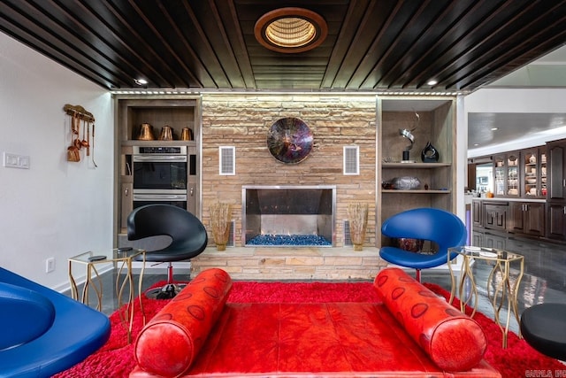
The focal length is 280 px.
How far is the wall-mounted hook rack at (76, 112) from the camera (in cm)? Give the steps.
Endpoints: (62, 108), (94, 118)
True size: about 38.7 cm
Apparent size = sqrt((94 - 62)^2 + (118 - 108)^2) = 34 px
Distance from the camera = focal length * true size / apparent size = 280 * 38.7 / 34 = 318.7 cm
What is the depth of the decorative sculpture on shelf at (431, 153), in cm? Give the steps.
Endpoints: (429, 141), (429, 162)
True size: about 30.4 cm
Apparent size = 162 - 141 = 21 px
Distance from the camera = focal length * true size / apparent size = 280 * 30.4 / 21 = 405.3 cm
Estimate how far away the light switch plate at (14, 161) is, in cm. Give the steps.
Endpoints: (2, 159), (30, 162)
True size: about 24.4 cm
Apparent size = sqrt((30 - 2)^2 + (162 - 159)^2) = 28 px
Distance from the camera = focal length * true size / apparent size = 280 * 24.4 / 28 = 244.0 cm
